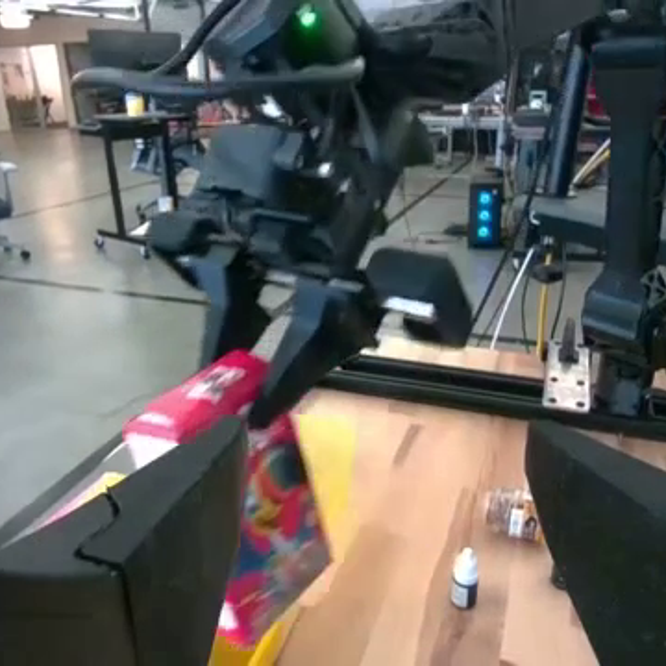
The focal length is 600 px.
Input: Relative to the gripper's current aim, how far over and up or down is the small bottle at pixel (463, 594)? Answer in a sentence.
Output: Jog 8.3 centimeters to the right and 26.9 centimeters down.
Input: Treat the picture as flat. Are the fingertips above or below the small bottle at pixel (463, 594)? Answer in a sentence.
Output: The fingertips appear above the small bottle at pixel (463, 594) in the picture.
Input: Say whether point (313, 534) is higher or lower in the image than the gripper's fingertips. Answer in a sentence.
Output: Point (313, 534) is lower in the image.
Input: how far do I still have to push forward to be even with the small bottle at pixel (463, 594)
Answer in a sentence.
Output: That'd be 24.9 centimeters.
